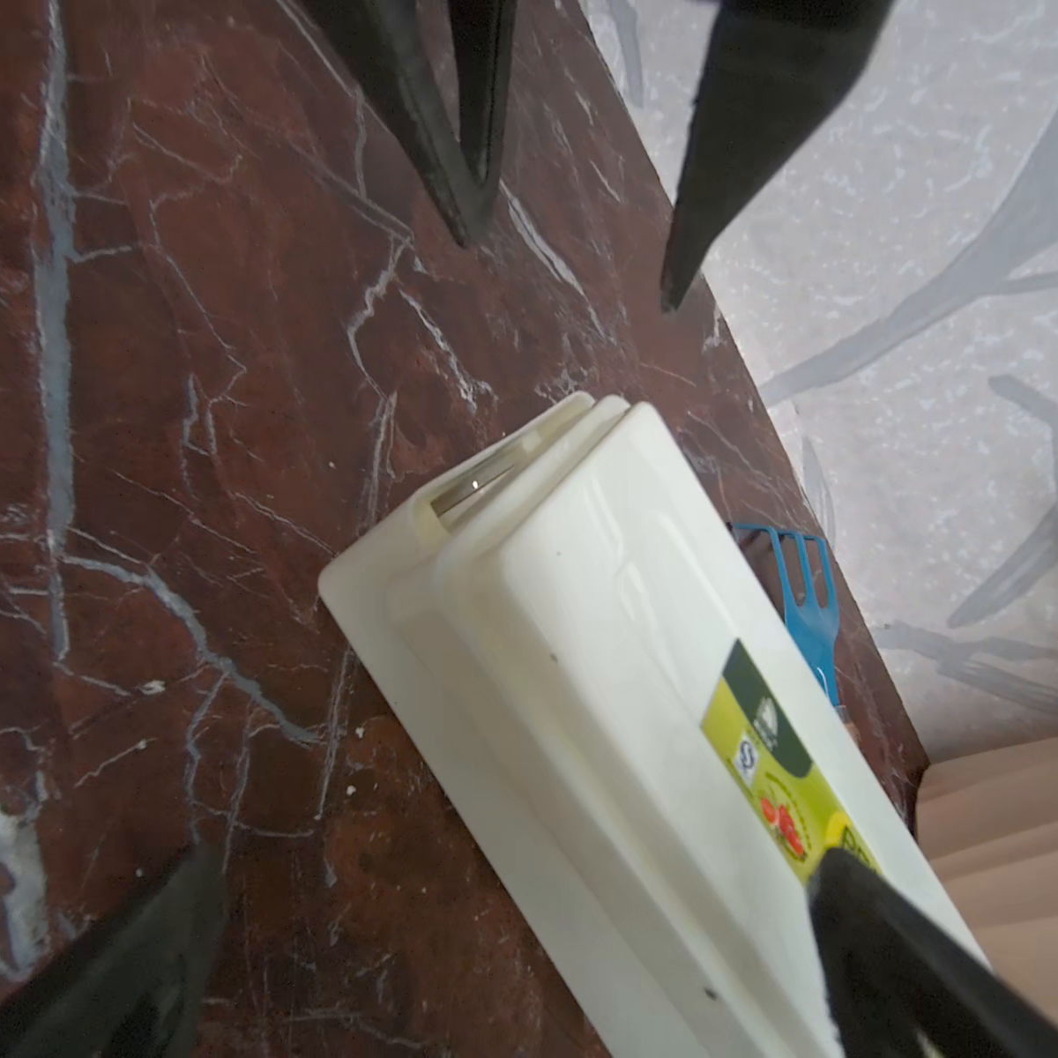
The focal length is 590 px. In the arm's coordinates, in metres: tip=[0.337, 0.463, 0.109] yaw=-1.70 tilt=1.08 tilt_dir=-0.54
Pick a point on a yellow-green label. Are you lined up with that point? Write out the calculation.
Yellow-green label: pixel (748, 729)
Spot straight below the gripper: (306, 866)
Error right in the picture ≈ 0.071 m
Error up in the picture ≈ 0.029 m
Picture right, in the arm's axes = (cos(yaw), sin(yaw)) = (cos(-1.70), sin(-1.70)) = (-0.129, -0.992)
Picture up, in the arm's axes = (-sin(yaw), cos(yaw)) = (0.992, -0.129)
Move = error right * picture right + error up * picture up = 0.071 * (-0.129, -0.992) + 0.029 * (0.992, -0.129) = (0.020, -0.074) m
Target = tip + move = (0.337, 0.463) + (0.020, -0.074) = (0.357, 0.389) m
Length of the move = sqrt(0.020^2 + (-0.074)^2) = 0.077 m
Lined up (within 0.02 m)? 0.077 >= 0.02, so no
